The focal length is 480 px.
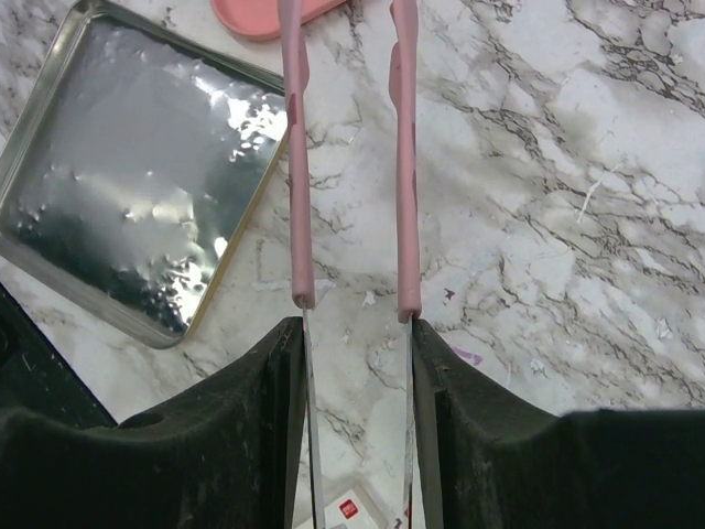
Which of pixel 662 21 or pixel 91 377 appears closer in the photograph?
pixel 662 21

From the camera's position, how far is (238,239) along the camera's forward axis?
302mm

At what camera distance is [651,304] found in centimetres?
24.7

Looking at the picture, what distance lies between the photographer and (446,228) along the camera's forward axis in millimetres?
275

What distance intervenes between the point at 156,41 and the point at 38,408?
0.854 feet

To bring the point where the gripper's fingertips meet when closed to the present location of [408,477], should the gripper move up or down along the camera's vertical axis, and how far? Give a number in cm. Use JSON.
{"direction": "down", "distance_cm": 10.3}

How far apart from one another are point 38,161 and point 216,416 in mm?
346

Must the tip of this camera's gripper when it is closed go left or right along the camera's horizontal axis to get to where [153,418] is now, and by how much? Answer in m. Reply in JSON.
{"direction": "left", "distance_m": 0.033}

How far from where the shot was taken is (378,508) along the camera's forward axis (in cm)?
27.4

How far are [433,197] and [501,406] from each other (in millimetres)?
210

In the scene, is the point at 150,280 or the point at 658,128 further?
the point at 150,280

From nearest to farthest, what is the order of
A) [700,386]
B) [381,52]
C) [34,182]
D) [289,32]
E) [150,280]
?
[289,32], [700,386], [381,52], [150,280], [34,182]

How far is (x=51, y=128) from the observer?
341 mm

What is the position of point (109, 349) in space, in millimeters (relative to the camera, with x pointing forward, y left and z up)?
(321, 160, -56)

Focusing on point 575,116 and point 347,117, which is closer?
point 575,116

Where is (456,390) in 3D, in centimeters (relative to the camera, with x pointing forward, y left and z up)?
(8.6, -1.9, -2.3)

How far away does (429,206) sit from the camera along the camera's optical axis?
0.278 meters

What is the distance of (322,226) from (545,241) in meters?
0.130

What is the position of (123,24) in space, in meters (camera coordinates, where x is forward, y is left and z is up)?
(0.332, 0.156, 0.164)

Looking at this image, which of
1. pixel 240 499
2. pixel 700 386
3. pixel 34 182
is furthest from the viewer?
pixel 34 182

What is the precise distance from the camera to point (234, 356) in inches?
11.85

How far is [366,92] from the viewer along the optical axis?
29.2 cm

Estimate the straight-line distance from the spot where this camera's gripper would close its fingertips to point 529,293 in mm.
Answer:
149

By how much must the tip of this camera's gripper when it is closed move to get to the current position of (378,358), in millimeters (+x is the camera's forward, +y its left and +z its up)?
(130, -13, -35)

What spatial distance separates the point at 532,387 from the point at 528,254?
0.074m

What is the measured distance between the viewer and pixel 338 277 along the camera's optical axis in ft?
0.946

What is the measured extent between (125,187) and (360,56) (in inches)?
6.93
